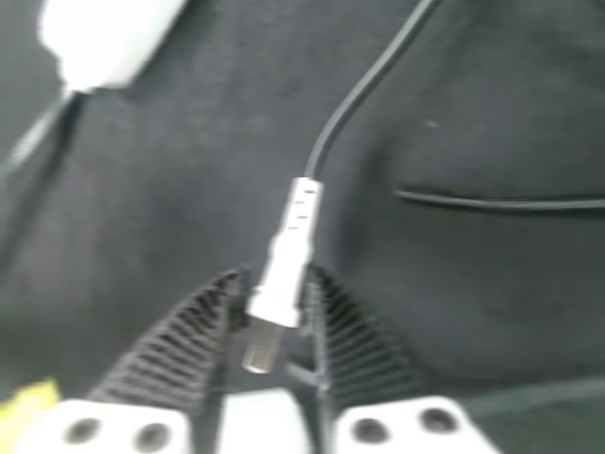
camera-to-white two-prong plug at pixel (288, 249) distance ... 12.6 cm
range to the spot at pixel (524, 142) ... 13.7 cm
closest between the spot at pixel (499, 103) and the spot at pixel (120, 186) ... the spot at pixel (499, 103)
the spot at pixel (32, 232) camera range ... 18.1 cm
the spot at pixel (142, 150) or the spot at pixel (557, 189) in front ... the spot at pixel (557, 189)
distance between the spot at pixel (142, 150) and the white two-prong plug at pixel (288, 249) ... 7.6 cm
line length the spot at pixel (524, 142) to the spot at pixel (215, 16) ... 10.9 cm
